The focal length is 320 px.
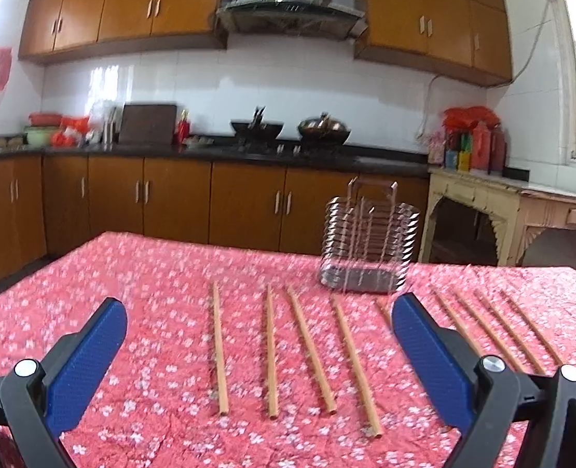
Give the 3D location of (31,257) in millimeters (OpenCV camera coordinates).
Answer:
(-1554, 184, 1496)

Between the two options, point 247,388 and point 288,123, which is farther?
point 288,123

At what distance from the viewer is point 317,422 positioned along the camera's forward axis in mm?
236

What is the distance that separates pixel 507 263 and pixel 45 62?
306.0 cm

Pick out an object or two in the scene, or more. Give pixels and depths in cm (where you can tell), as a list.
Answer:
- dark countertop (136,152): 151.6 cm
- cream carved side table (520,206): 82.2 cm
- red floral tablecloth (157,388): 24.6 cm
- wire utensil holder (367,246)

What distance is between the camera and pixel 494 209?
964 mm

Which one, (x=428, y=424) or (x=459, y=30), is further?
(x=459, y=30)

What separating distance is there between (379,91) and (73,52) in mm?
2173

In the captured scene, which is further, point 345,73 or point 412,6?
point 345,73

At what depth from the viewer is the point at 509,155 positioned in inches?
70.15

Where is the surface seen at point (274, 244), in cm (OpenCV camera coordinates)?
(-6.8, 5.3, 167.3)

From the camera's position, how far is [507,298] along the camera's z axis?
480mm

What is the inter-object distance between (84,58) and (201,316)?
8.092 feet

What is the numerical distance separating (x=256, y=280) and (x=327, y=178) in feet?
3.797

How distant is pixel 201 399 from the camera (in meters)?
0.244

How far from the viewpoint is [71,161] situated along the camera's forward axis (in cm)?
150.8

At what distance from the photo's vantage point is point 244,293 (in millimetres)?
451

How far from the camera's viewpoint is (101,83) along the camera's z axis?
1900 mm
